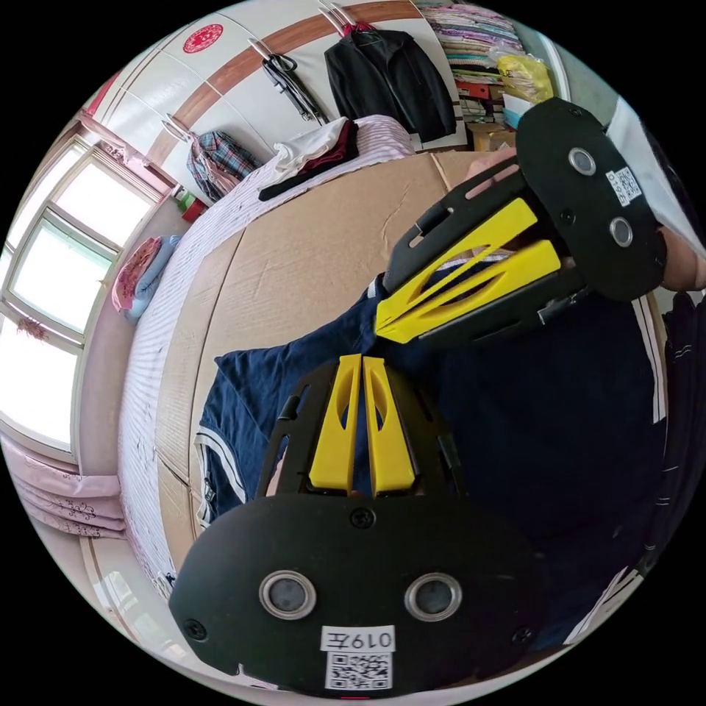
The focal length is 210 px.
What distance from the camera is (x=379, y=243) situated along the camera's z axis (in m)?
0.317

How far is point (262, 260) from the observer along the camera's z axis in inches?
18.05

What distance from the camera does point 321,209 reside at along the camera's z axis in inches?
16.61

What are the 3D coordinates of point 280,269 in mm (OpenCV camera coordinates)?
(-169, -192, 412)

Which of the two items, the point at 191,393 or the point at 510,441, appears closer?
the point at 510,441

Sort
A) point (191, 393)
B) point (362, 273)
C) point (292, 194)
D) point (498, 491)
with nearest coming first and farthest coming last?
point (498, 491), point (362, 273), point (191, 393), point (292, 194)

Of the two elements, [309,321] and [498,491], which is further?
[309,321]

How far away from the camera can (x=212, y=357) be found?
0.441 metres

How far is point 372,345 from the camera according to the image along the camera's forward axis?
250mm

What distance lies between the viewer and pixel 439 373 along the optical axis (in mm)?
216

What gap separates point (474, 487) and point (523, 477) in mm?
54

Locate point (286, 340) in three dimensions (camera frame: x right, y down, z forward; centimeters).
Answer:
(-12.2, -2.8, 34.0)

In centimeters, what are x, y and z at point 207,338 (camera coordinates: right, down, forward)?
(-40.8, -5.0, 47.5)

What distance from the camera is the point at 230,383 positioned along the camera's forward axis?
0.335 m

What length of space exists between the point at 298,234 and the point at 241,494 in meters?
0.552

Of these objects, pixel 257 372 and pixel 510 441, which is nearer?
pixel 510 441

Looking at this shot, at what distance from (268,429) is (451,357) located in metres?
0.265

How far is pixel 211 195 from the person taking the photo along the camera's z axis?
5.131ft

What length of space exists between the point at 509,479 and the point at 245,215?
1133mm

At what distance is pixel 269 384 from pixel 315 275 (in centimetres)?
20.9

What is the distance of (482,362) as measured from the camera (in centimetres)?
19.7

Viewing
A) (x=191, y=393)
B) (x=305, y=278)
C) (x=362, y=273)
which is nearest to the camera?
(x=362, y=273)

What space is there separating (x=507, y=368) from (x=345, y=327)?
197mm
